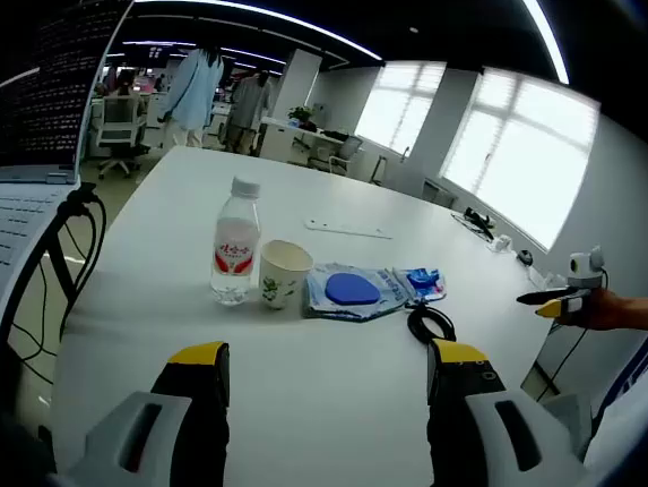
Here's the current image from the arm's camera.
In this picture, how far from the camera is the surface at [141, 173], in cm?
Maybe 202.5 cm.
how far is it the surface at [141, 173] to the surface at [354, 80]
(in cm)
I get 474.9 cm.
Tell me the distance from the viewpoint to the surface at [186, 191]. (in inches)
20.8 in, roughly.
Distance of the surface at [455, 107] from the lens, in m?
Around 2.508 m.
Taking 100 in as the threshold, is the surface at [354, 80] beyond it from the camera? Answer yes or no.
Yes.
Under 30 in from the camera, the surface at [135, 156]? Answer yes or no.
No.
